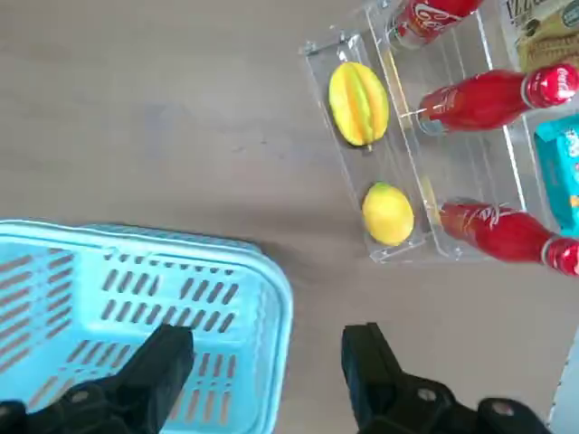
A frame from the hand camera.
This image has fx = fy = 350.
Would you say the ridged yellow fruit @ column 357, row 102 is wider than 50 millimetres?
yes
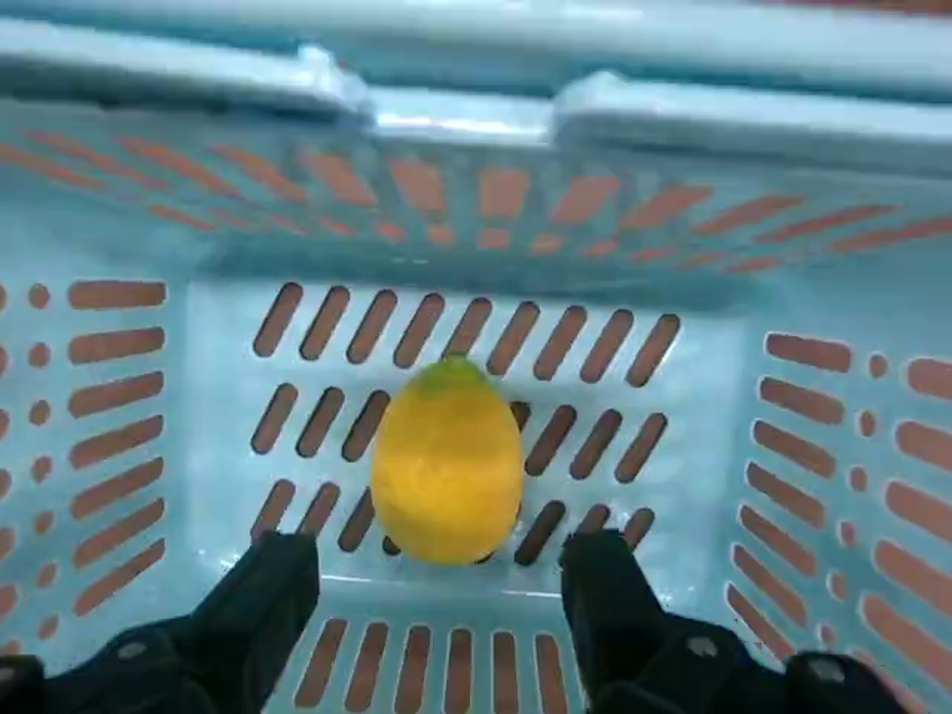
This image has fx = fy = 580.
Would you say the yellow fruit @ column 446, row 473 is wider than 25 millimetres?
yes
